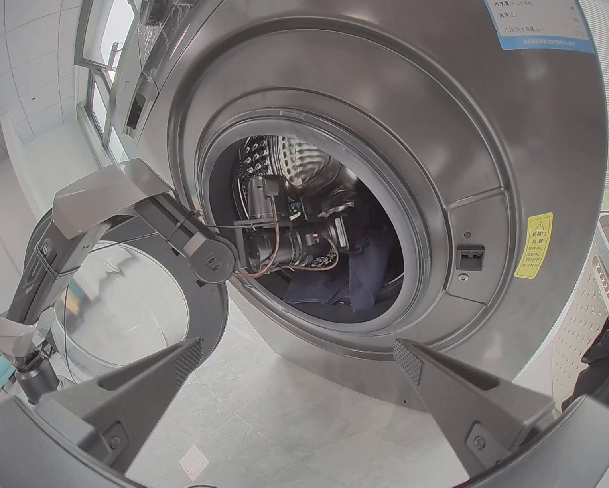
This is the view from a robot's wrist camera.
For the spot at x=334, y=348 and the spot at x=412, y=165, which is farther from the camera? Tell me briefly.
The spot at x=334, y=348 is further away.
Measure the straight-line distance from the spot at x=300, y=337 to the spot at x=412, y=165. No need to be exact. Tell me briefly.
~38 centimetres
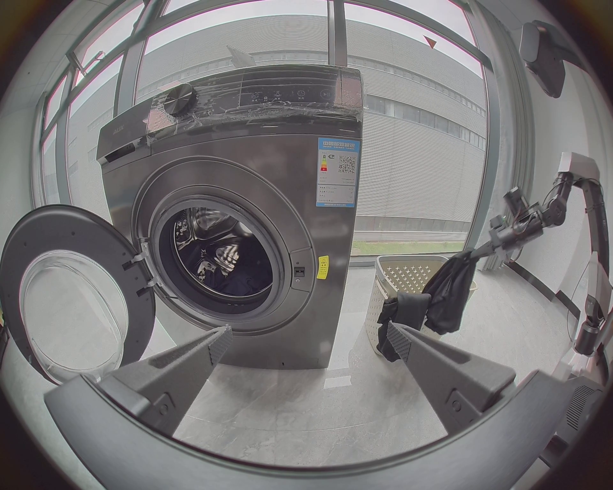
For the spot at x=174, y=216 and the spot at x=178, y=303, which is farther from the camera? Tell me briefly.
The spot at x=178, y=303 is further away.
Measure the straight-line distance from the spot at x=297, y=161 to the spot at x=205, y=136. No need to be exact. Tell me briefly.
~16 centimetres
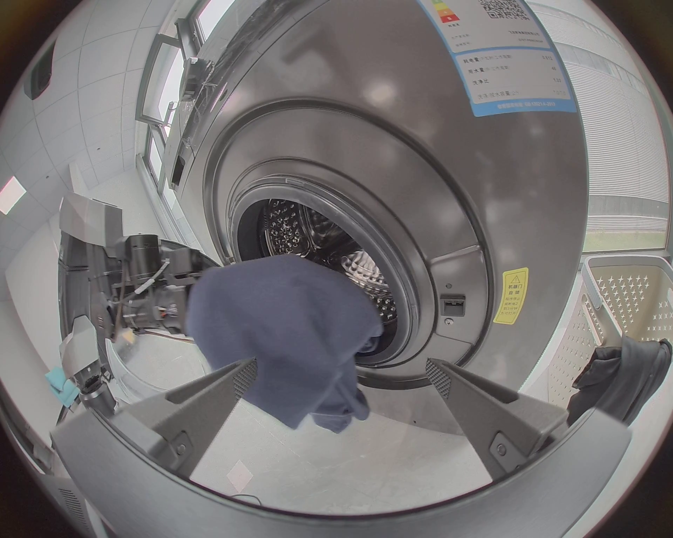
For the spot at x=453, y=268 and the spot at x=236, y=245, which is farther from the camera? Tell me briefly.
The spot at x=236, y=245 is further away.
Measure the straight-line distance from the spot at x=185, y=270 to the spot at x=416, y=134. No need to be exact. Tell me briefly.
~25 centimetres
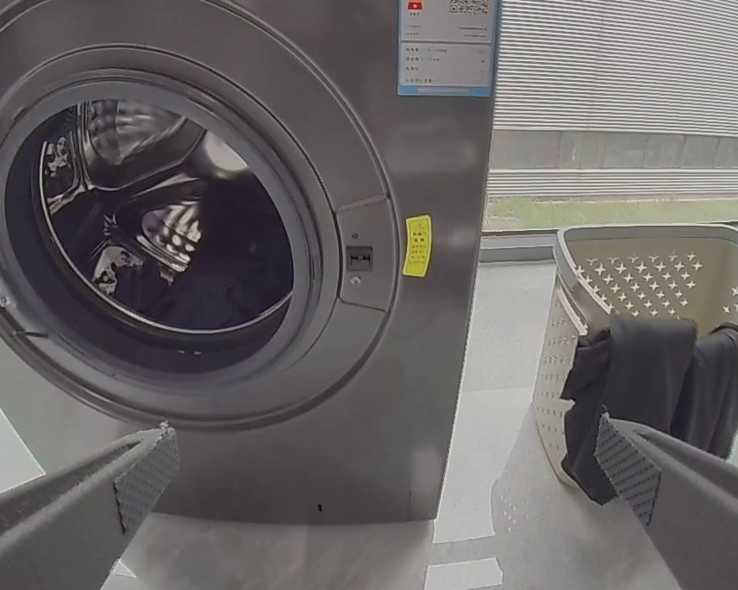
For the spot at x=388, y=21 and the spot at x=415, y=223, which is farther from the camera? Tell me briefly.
The spot at x=415, y=223 is further away.
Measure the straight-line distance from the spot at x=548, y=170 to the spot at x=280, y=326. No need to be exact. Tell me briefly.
~102 centimetres
